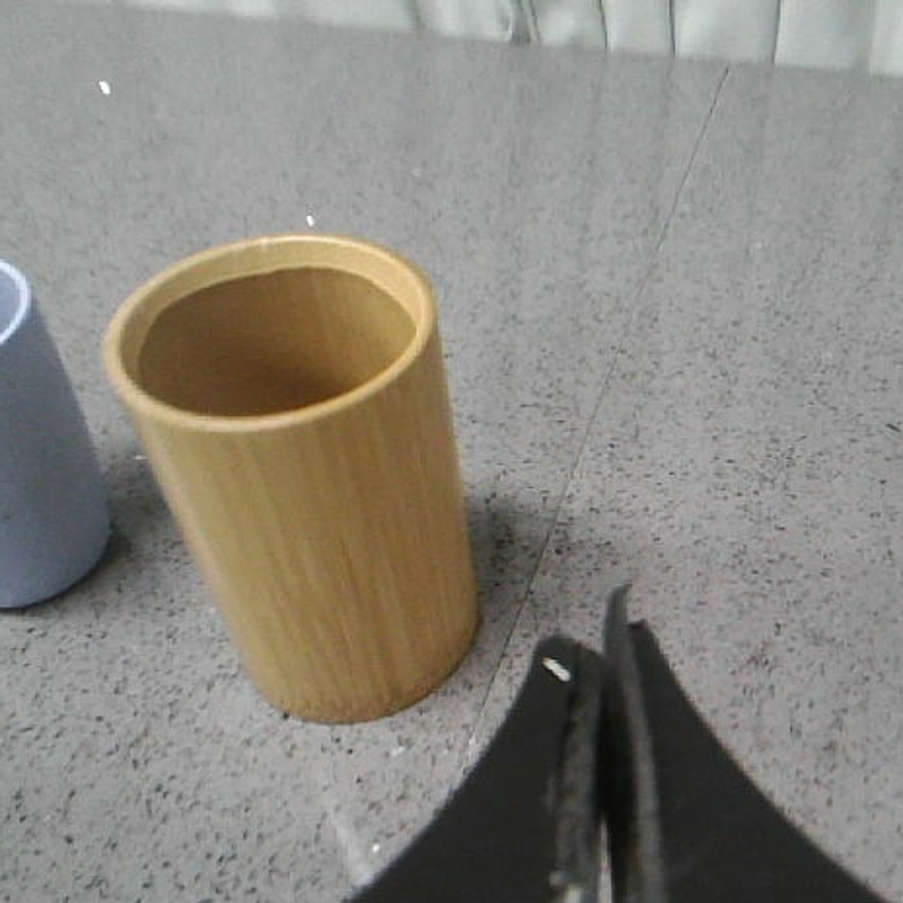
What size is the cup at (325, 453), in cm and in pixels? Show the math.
Real size ≈ 14.8 cm
Edge pixels: (229, 245), (434, 686)
Size in pixels = sqrt((434 - 229)^2 + (686 - 245)^2) = 486 px
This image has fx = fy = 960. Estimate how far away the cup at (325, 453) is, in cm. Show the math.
Distance = focal length * real size / size in pixels = 960 * 14.8 / 486 = 29.2 cm
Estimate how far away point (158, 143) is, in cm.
60.0
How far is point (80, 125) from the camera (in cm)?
62.0
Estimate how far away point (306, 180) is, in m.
0.56
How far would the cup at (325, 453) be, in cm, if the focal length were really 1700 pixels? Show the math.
Distance = focal length * real size / size in pixels = 1700 * 14.8 / 486 = 51.8 cm
